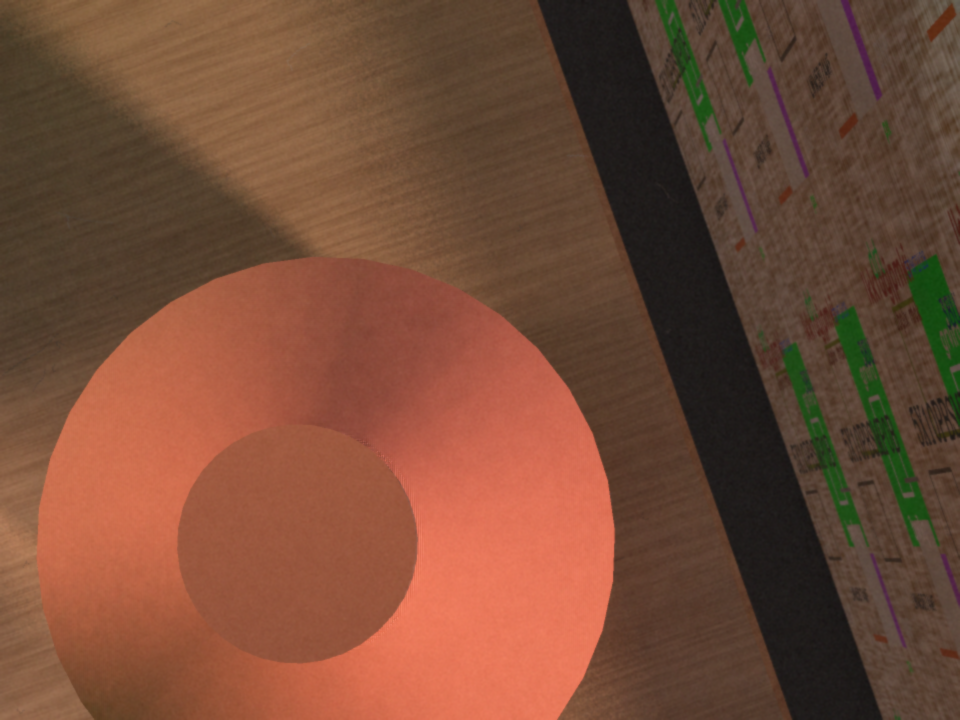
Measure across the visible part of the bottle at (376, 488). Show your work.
Real size ≈ 8.6 cm
Edge pixels: (43, 488), (608, 488)
Size in the image = 608 - 43 = 565 px
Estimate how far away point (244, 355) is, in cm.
42.2
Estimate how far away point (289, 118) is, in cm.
68.7
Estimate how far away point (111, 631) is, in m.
0.43
